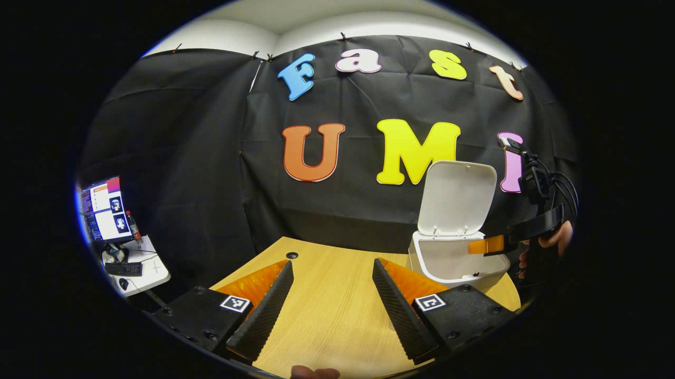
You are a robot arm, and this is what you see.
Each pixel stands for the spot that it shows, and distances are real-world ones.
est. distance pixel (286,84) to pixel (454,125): 811mm.
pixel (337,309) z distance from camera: 394mm.
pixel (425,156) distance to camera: 589mm.
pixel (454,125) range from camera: 520mm.
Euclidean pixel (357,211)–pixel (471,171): 509mm.
